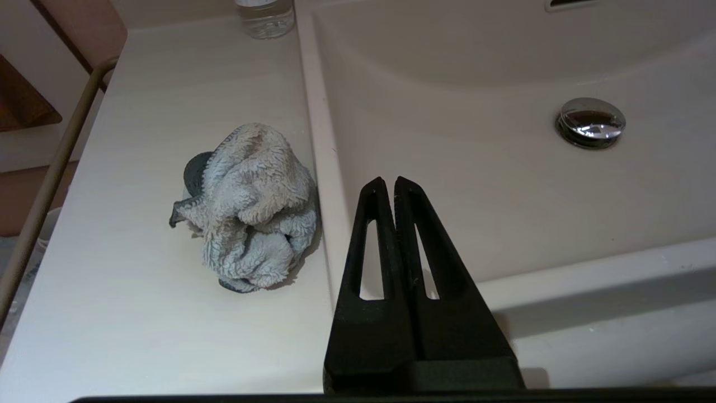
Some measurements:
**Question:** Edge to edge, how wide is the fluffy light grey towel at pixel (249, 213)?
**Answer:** roughly 8.1 cm

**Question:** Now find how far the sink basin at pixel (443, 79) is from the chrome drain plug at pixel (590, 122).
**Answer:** roughly 16.1 cm

